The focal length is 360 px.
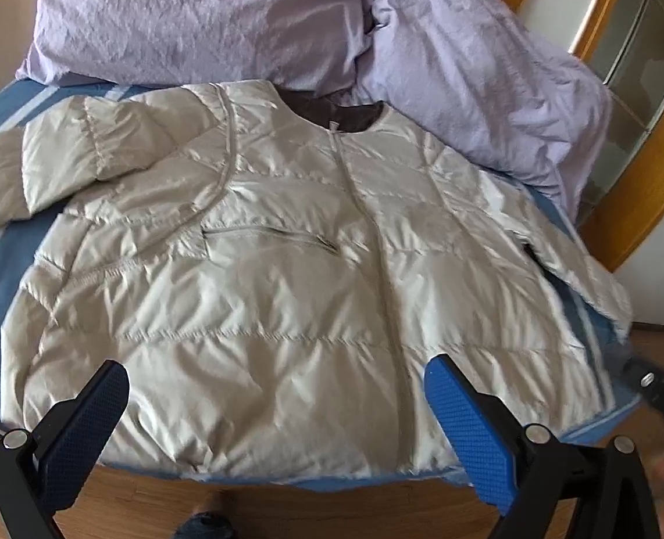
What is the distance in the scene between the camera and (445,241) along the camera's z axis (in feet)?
1.18

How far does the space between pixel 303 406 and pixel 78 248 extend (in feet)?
0.69

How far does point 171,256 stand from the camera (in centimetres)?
25.1

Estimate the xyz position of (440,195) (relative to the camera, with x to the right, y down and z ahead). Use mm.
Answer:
(142, -94, 445)

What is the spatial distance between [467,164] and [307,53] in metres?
0.32

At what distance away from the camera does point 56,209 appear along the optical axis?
0.888 ft

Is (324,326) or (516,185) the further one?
(516,185)

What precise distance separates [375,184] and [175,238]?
238mm

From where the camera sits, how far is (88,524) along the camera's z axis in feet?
1.82

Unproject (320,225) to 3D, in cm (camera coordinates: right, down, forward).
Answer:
(-1.0, -4.0, 32.0)

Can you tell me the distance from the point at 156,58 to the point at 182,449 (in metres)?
0.55

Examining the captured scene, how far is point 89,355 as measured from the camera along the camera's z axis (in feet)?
0.62

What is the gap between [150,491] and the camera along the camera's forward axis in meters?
0.68

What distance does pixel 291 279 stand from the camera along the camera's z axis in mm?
263

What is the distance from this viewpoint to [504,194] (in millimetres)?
489

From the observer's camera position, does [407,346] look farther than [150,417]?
Yes

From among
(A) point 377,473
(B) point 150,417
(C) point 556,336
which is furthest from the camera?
(C) point 556,336

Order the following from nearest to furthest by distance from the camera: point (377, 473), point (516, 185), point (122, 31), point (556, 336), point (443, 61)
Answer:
point (377, 473) < point (556, 336) < point (122, 31) < point (443, 61) < point (516, 185)

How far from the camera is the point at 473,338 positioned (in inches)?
10.98

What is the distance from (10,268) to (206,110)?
0.31 meters

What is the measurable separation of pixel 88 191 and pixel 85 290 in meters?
0.13

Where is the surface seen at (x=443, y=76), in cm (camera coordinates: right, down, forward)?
(19.5, -31.2, 51.2)

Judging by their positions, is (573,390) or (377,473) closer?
(377,473)
